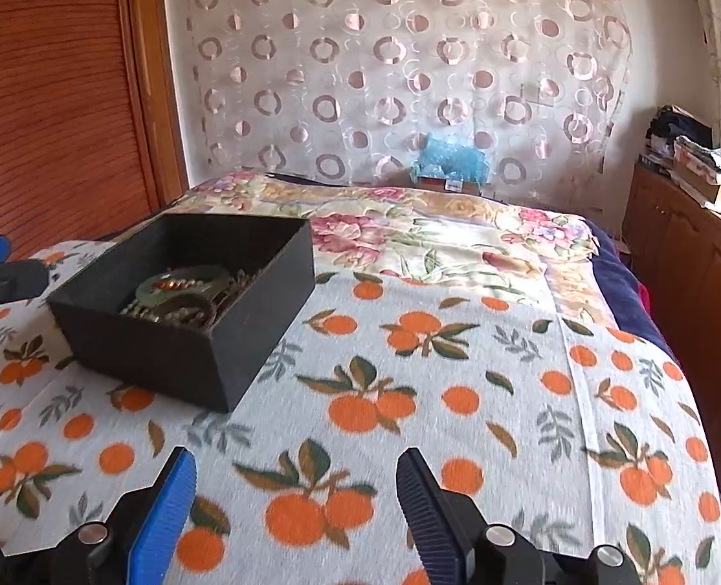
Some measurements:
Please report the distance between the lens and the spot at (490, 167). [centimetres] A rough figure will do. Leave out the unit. 189
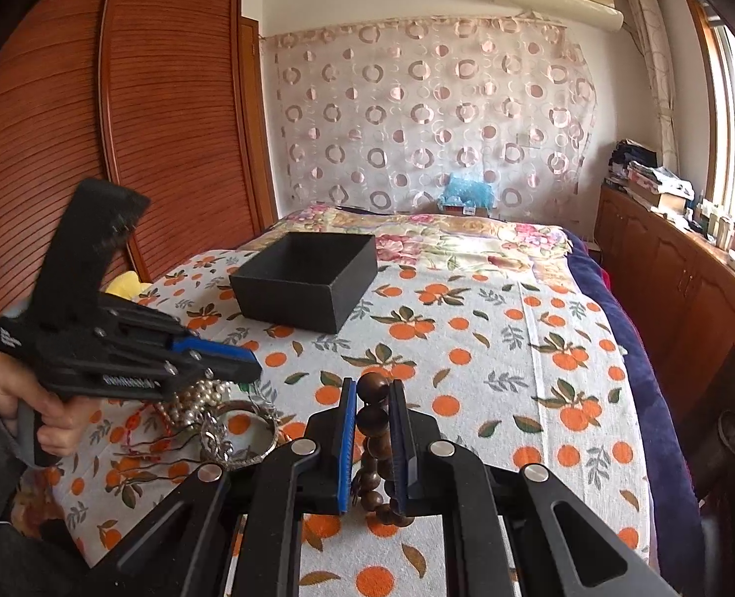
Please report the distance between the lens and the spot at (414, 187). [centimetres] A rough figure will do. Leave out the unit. 206
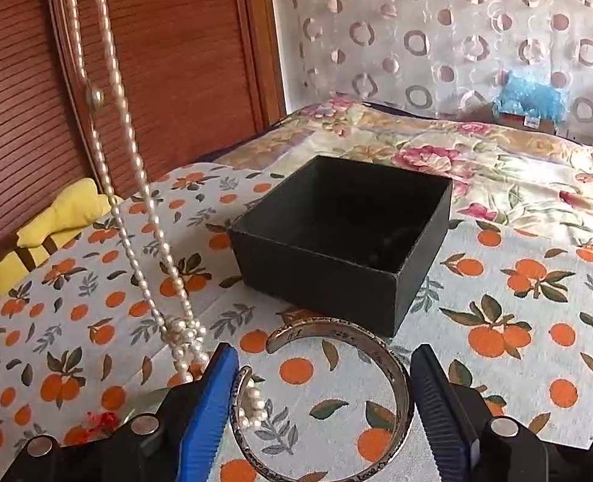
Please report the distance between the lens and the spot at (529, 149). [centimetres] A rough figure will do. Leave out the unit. 106
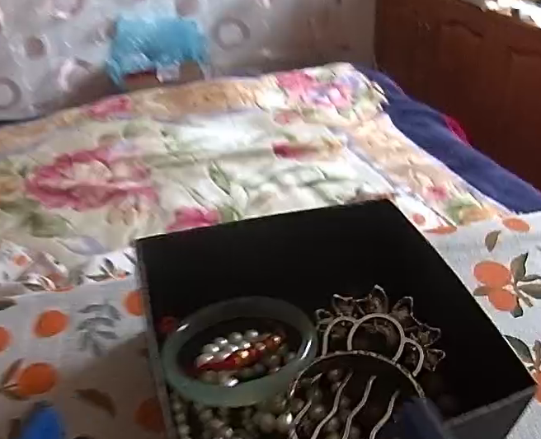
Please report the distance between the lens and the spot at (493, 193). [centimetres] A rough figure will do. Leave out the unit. 94
